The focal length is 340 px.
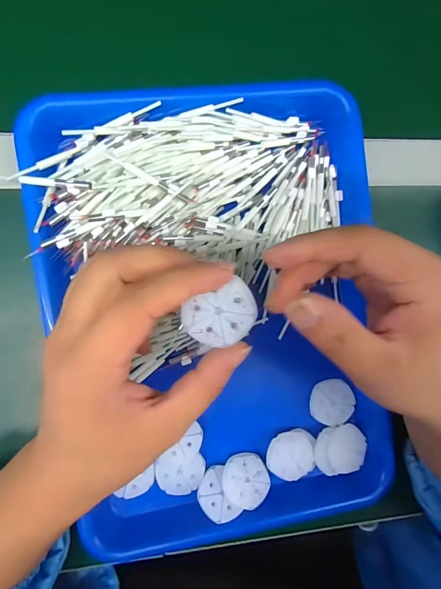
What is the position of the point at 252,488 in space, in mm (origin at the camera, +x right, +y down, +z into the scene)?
(25, 151, 260)

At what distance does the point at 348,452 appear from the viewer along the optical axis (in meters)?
0.275

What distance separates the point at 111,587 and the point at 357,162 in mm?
379

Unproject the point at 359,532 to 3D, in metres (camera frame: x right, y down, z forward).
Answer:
(0.136, 0.232, 0.326)

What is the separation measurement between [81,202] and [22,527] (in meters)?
0.196

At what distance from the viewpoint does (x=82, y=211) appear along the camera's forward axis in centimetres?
23.0

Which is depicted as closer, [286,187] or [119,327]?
[119,327]

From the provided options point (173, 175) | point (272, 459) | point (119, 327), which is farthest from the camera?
point (272, 459)

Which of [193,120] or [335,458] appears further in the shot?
[335,458]

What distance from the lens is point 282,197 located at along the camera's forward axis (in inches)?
10.33

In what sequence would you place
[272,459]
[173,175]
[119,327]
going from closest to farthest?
[119,327], [173,175], [272,459]

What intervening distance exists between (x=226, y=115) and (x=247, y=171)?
0.135 feet

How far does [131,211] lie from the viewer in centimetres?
22.6

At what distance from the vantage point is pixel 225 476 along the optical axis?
259 mm

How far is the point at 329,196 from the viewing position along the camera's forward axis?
0.273 meters

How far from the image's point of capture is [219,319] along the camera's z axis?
176 millimetres

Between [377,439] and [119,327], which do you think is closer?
[119,327]

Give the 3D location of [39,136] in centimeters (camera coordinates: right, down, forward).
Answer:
(-12.4, -10.7, 23.0)

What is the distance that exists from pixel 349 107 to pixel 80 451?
0.944 ft

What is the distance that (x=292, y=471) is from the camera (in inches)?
10.51

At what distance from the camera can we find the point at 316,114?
273 mm

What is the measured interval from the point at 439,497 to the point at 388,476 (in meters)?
0.034

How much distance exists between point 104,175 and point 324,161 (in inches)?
6.61
